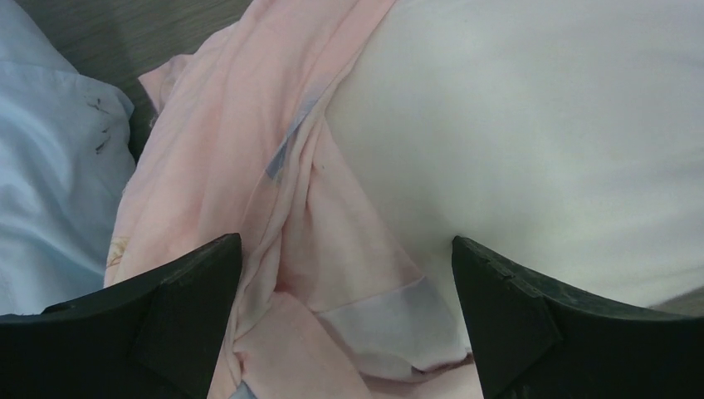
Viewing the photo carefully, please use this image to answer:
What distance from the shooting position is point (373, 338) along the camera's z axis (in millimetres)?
152

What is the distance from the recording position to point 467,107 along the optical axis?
144 mm

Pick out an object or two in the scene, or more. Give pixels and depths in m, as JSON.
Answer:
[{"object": "pillowcase", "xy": [249, 166], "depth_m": 0.144}]

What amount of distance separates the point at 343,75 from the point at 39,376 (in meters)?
0.128

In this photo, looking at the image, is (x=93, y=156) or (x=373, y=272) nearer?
(x=373, y=272)

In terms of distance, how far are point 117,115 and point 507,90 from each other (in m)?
0.368

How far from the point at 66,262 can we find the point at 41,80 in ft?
0.477

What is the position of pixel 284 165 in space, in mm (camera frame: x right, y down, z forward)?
(-27, -15, 145)

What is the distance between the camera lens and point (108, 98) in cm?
34.7

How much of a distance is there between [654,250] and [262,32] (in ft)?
0.582

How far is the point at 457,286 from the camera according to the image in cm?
14.2

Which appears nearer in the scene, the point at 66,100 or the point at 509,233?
the point at 509,233

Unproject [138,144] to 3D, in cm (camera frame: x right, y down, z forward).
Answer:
(-25.6, -6.9, 42.6)

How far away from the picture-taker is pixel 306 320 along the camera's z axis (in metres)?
0.154

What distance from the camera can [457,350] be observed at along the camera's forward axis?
0.148 m

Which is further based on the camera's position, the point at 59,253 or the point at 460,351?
the point at 59,253

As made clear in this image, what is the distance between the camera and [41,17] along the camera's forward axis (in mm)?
445

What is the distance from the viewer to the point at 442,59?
0.145 metres
